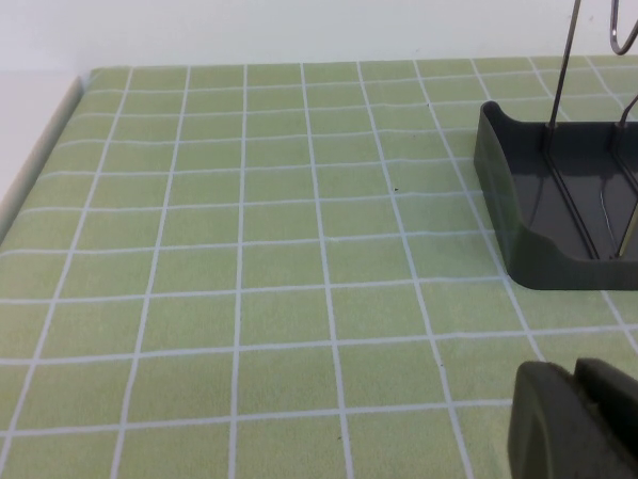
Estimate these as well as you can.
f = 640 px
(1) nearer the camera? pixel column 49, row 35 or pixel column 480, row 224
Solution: pixel column 480, row 224
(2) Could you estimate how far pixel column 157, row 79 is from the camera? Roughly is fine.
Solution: about 22 inches
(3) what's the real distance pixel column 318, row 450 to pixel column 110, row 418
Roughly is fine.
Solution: about 4 inches
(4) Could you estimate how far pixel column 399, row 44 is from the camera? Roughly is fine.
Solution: about 22 inches
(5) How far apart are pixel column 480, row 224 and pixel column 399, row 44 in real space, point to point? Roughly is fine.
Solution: about 9 inches
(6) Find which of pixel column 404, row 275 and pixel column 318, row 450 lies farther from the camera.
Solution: pixel column 404, row 275
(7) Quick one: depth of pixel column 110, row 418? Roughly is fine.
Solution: about 11 inches
